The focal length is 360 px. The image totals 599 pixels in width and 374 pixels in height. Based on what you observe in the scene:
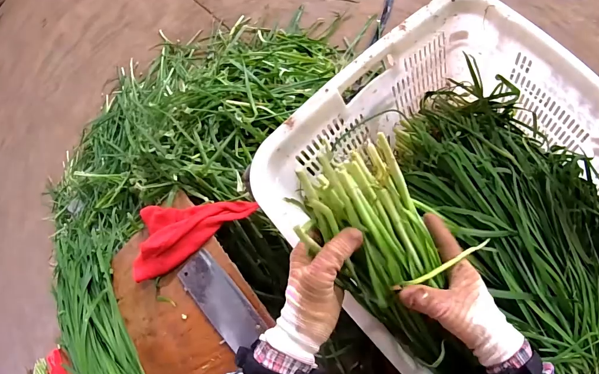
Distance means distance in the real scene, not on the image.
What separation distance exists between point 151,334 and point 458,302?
502 mm

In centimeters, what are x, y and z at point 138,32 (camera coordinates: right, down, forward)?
(-68.0, -64.6, 130.7)

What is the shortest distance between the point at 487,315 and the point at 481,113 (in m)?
0.446

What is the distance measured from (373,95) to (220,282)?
0.371 meters

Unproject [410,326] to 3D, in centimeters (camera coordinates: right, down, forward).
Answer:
(11.4, 14.7, 34.8)

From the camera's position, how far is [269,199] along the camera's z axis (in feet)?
1.536

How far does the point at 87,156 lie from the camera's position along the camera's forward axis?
1.124m

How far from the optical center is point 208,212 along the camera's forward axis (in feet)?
1.844

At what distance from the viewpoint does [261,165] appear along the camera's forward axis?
0.481 m

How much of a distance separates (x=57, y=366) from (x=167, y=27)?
1.162 metres

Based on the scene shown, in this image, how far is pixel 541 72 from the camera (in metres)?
0.449

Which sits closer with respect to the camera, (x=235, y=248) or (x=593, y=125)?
(x=593, y=125)

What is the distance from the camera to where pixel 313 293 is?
0.993 ft

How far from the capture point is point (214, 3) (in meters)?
1.187

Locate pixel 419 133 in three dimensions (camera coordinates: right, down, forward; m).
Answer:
(0.200, -0.094, 0.587)

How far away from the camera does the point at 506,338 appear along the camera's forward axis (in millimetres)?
291

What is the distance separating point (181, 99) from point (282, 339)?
1.870ft

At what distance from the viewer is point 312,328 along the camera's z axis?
309 millimetres

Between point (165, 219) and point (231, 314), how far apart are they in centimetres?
18.9
